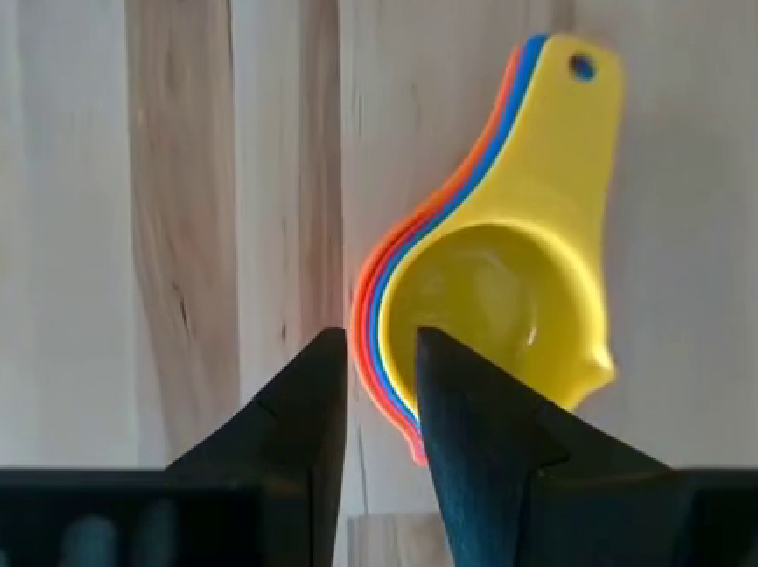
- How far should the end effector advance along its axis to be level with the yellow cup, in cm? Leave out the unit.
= 9.5
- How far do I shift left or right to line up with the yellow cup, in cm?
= right: 4.8
